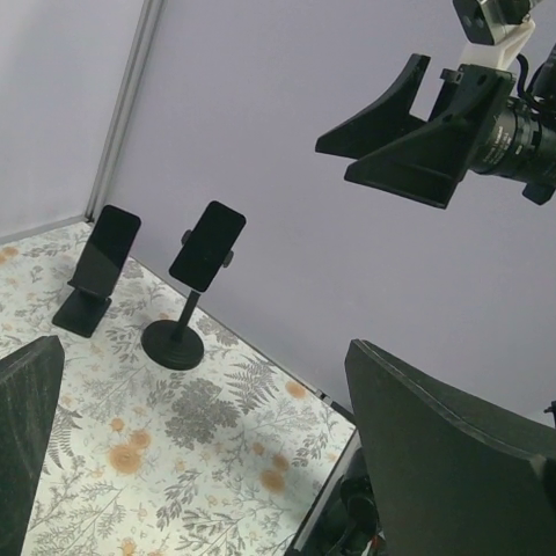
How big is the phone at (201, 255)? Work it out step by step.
Actual span ≈ 13.9 cm
Edges: (186, 284), (229, 208)
Apparent span = √((229 - 186)² + (284 - 208)²) = 87 px
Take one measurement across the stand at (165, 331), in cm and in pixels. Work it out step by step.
Actual span ≈ 9.6 cm
Edges: (143, 333), (194, 330)
Apparent span = √((194 - 143)² + (333 - 330)²) = 51 px
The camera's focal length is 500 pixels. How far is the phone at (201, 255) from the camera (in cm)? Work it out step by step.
Distance = focal length · actual span / apparent span = 500 · 13.9 / 87 = 79.9 cm
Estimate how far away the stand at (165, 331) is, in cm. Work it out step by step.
Distance = focal length · actual span / apparent span = 500 · 9.6 / 51 = 94.1 cm
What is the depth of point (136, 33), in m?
0.957
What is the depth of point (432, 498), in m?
0.091
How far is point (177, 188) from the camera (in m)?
1.041
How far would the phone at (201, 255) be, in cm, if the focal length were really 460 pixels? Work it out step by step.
Distance = focal length · actual span / apparent span = 460 · 13.9 / 87 = 73.5 cm
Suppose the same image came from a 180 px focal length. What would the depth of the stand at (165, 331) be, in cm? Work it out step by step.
Distance = focal length · actual span / apparent span = 180 · 9.6 / 51 = 33.9 cm
